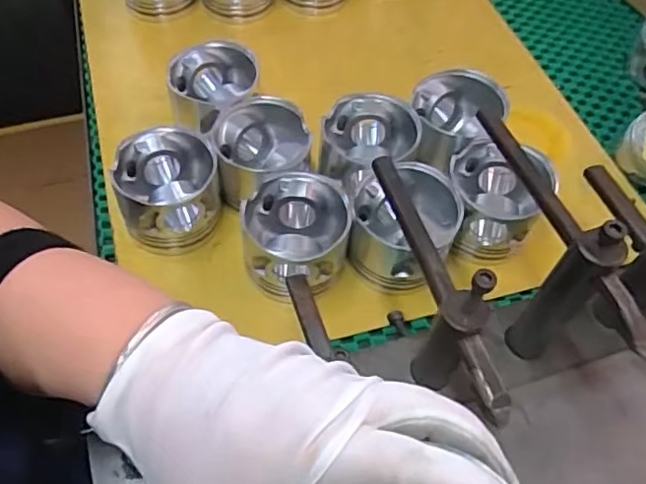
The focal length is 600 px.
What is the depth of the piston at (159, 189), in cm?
51.9
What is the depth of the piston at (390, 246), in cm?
50.1
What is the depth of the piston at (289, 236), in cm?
49.2
